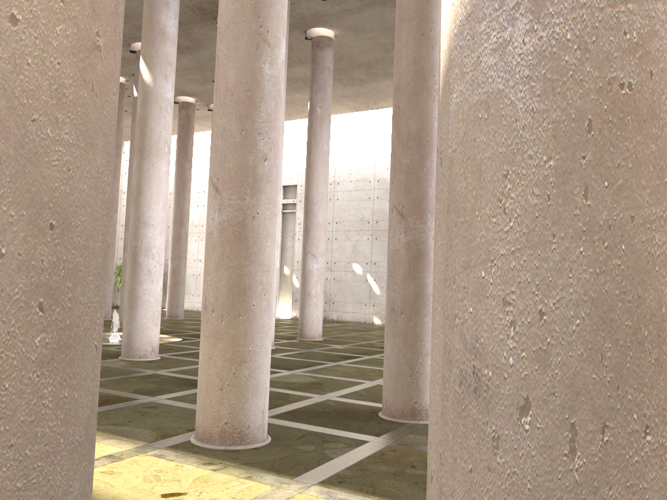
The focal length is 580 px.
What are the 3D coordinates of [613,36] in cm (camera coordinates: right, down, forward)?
(75, -57, 154)

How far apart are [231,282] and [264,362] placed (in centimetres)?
96

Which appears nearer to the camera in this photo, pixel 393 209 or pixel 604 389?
pixel 604 389

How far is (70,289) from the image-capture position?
75.3 inches

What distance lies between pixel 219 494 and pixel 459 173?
3978mm

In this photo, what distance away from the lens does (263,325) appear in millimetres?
6338

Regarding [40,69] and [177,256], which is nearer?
[40,69]

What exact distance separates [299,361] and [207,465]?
806cm

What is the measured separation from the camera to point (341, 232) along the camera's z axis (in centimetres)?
3033

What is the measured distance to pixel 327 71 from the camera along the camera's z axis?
19.6 m

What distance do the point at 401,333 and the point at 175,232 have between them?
21.1m

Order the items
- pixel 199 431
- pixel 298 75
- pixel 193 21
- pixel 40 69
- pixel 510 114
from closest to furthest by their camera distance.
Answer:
pixel 510 114
pixel 40 69
pixel 199 431
pixel 193 21
pixel 298 75

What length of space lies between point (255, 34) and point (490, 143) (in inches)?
210

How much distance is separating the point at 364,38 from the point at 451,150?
64.7 feet

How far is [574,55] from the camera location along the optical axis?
1555 millimetres

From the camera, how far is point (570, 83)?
1.55 metres

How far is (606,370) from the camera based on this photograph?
149cm

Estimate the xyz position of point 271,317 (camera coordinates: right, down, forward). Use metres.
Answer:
(-0.70, 0.76, 6.53)

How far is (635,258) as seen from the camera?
1.51 meters

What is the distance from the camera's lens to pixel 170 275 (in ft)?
88.4

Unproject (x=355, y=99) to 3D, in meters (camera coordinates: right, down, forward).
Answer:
(1.01, -6.98, 26.73)

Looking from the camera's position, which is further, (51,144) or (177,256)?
(177,256)

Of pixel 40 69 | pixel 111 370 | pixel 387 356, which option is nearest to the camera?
pixel 40 69
